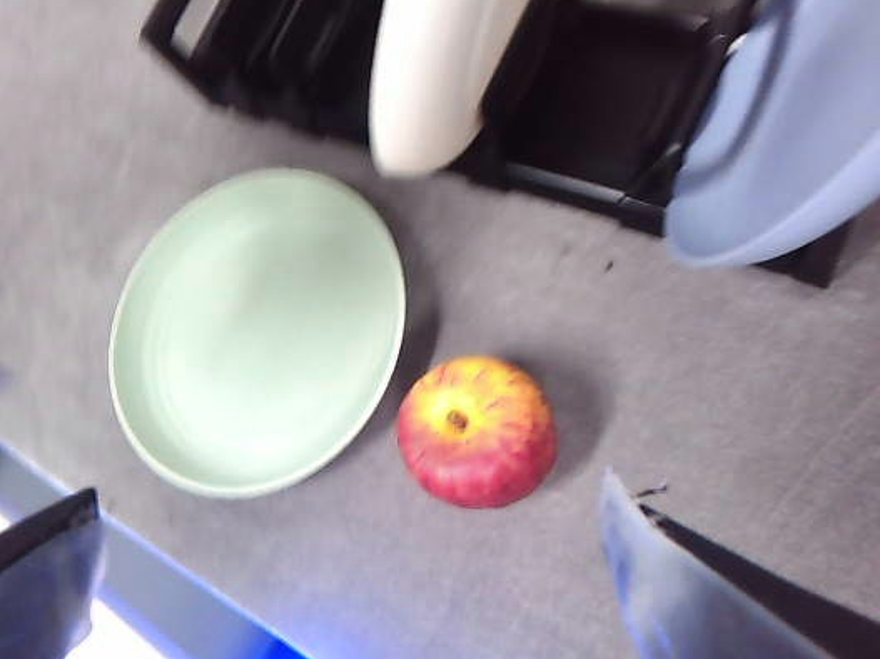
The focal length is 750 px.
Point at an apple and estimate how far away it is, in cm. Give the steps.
Position in the image: (476, 434)
Edges: (405, 461), (549, 404)
Size in the image = sqrt((549 - 405)^2 + (461 - 404)^2) = 155 px
Actual size: about 7.1 cm
Depth = focal length * actual size / size in the image = 750 * 7.1 / 155 = 34.4 cm
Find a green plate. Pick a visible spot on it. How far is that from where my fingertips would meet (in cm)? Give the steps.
Where the fingertips would meet: pixel (358, 509), depth: about 13.4 cm
Green plate: pixel (257, 326), depth: about 46.1 cm
Forward = object depth - fingertip depth = 46.1 - 13.4 = 32.7 cm
Right of the fingertips: about -6.2 cm
Down from the fingertips: about -5.0 cm
Distance = sqrt(forward^2 + right^2 + down^2) = sqrt(32.7^2 + (-6.2)^2 + (-5.0)^2) = 33.7 cm
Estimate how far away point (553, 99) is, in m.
0.421
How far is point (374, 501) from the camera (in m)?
0.408
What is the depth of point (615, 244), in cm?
39.3
